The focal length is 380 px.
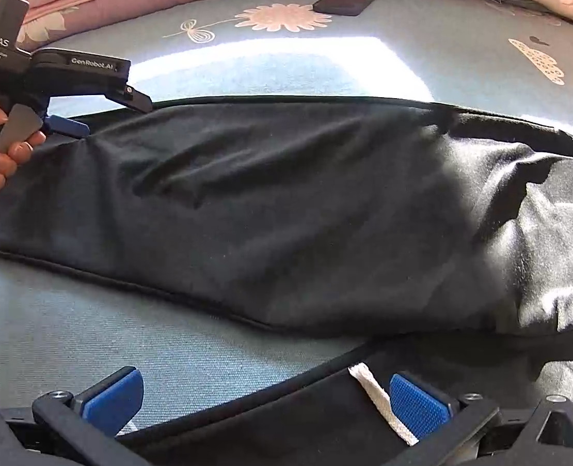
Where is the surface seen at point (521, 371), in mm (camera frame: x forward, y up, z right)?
(192, -79, 145)

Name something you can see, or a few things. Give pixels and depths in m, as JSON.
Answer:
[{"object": "white drawstring", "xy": [379, 402], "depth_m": 0.189}, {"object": "bed", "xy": [126, 341], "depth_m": 0.222}]

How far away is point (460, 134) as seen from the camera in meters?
0.331

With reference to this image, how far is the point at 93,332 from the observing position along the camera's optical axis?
0.743 feet

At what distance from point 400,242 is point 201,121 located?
0.217 metres

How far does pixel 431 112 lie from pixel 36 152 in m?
0.411

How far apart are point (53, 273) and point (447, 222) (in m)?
0.299

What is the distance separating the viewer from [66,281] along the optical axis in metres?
0.253

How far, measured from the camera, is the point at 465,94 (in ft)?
1.233

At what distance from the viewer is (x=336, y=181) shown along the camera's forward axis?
0.296m

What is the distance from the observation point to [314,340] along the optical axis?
0.718 feet

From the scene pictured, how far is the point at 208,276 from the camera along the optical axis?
0.246 meters

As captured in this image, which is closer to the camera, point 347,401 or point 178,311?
point 347,401

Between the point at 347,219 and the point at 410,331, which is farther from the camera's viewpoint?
the point at 347,219

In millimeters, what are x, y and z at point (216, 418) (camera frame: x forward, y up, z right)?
(186, -98, -37)

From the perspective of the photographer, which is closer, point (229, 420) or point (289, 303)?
point (229, 420)

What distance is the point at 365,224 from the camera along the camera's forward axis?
0.268 m

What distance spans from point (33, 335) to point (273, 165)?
225 millimetres
